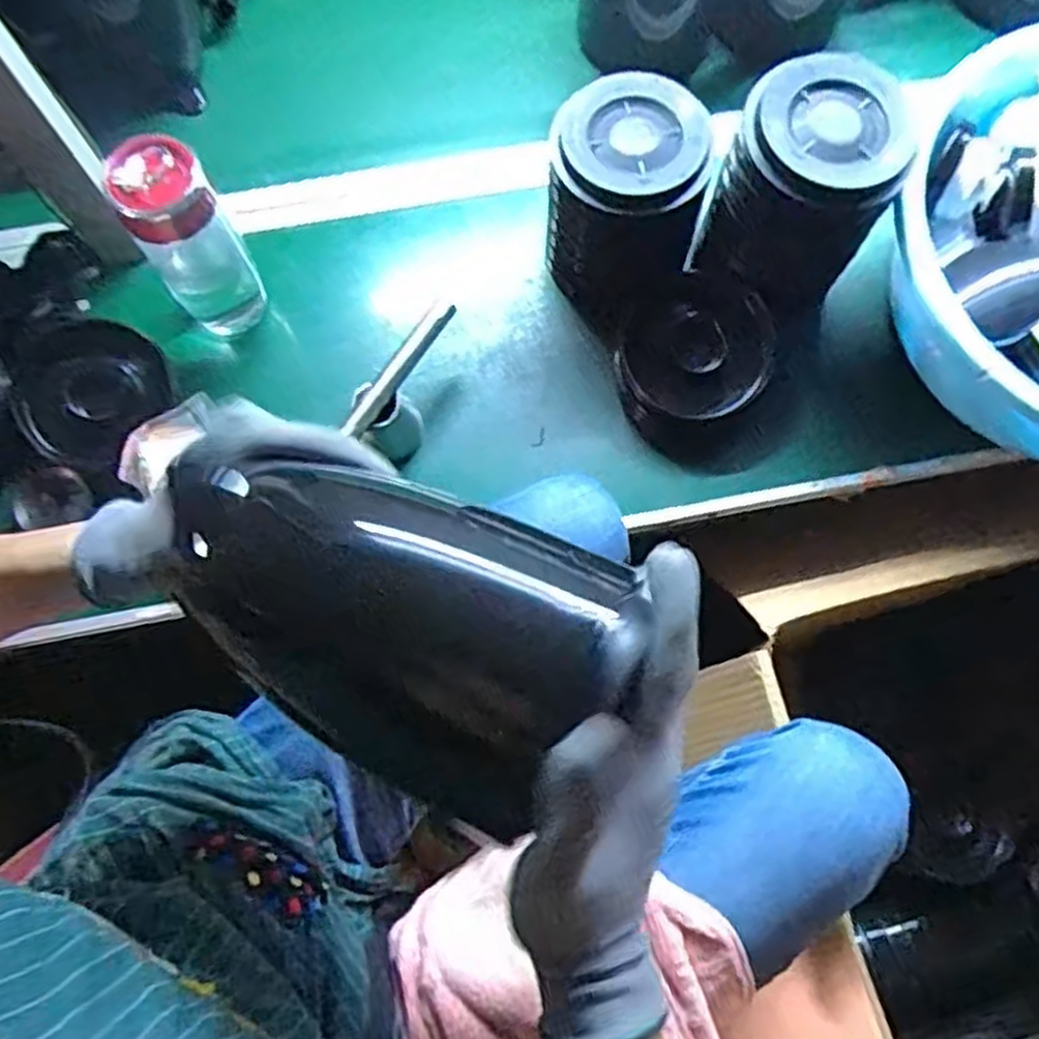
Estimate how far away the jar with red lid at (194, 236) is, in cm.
62.6
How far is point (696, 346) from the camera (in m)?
0.67
